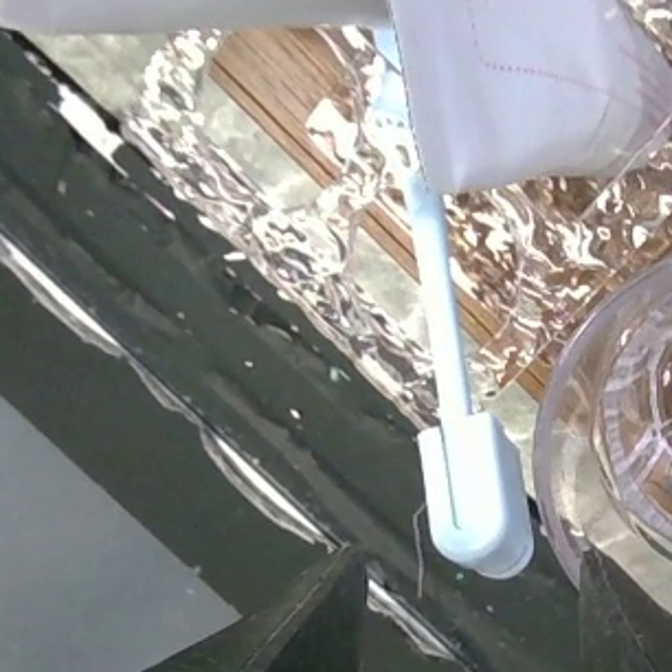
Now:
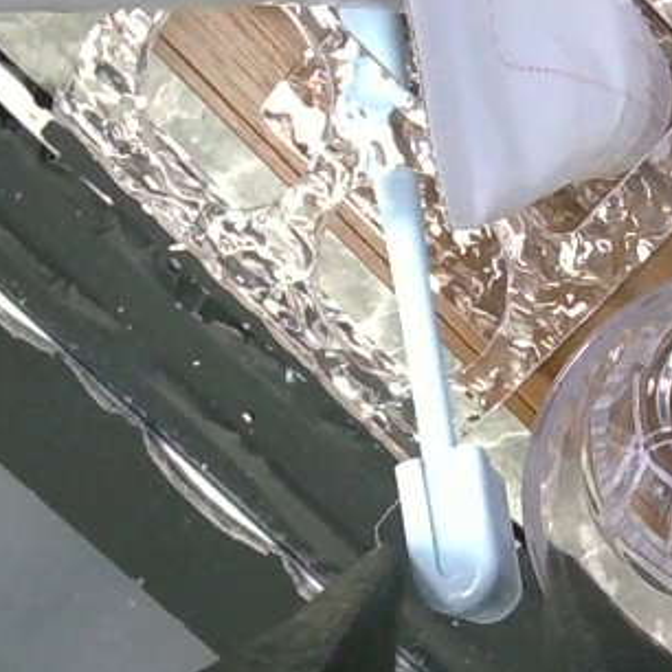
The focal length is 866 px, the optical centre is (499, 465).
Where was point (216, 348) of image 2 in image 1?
[267, 349]
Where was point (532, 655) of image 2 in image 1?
[563, 639]
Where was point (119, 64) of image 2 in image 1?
[179, 86]
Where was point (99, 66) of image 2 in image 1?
[162, 89]
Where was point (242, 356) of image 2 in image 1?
[291, 357]
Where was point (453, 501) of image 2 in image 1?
[468, 464]
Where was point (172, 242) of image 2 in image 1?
[227, 250]
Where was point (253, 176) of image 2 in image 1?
[300, 189]
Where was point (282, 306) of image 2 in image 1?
[319, 296]
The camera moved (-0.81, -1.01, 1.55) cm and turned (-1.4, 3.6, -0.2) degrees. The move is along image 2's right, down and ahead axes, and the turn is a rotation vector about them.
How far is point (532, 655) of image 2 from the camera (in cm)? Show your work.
Same point in image 1: (563, 639)
Lens distortion: small
Corrected for the turn = (563, 639) rotated by (1.4, -3.6, 0.2) degrees = (508, 617)
Disparity in y = 617 - 655 = -38 px
Pixels from centre = 617 - 465 = 152 px
Depth = (focal length × move down - pixels from centre × move ahead) / disparity = (866 × (-1.01) - 152 × 1.55) / (-38) = (-874.66 - 235.6) / (-38) = -1110.26 / (-38) = 29.2 cm
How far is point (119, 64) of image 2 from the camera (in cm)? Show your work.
Same point in image 1: (179, 86)
Lens distortion: small
Corrected for the turn = (179, 86) rotated by (1.4, -3.6, 0.2) degrees = (113, 49)
Disparity in y = 49 - 64 = -15 px
Pixels from centre = 49 - 465 = -416 px
Depth = (focal length × move down - pixels from centre × move ahead) / disparity = (866 × (-1.01) - (-416) × 1.55) / (-15) = (-874.66 - (-644.8)) / (-15) = -229.86 / (-15) = 15.3 cm
